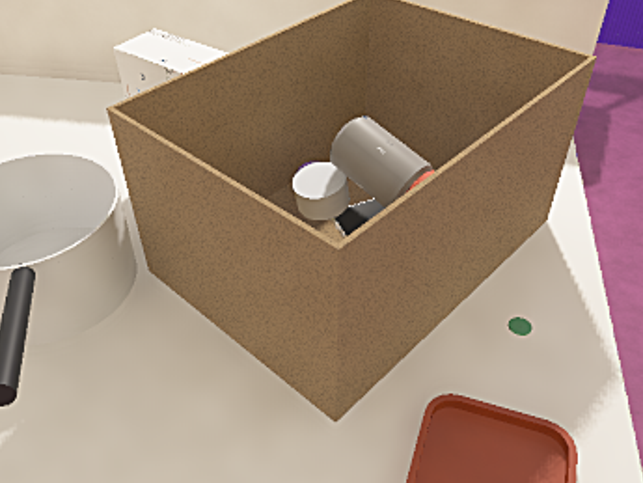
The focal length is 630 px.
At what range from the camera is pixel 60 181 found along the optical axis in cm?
75.2

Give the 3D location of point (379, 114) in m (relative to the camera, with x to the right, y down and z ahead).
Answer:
(0.082, -0.184, 0.910)

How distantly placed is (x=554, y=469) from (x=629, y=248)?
1507mm

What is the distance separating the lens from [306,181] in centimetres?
72.2

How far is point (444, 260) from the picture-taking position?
607 millimetres

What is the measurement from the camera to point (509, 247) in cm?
74.3

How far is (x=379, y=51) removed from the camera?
851 millimetres

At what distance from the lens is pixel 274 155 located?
2.674 feet

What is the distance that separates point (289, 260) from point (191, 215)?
13.5 cm

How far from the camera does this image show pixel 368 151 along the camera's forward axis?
0.669m

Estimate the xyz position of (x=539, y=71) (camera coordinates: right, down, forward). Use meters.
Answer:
(0.240, -0.189, 0.709)

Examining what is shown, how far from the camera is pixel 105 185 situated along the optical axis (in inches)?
28.65

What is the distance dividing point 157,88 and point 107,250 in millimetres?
176

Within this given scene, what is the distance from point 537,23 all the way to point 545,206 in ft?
1.028

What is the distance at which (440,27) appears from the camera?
76.6 cm

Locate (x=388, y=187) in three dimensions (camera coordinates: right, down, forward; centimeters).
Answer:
(6.9, -5.7, 65.9)
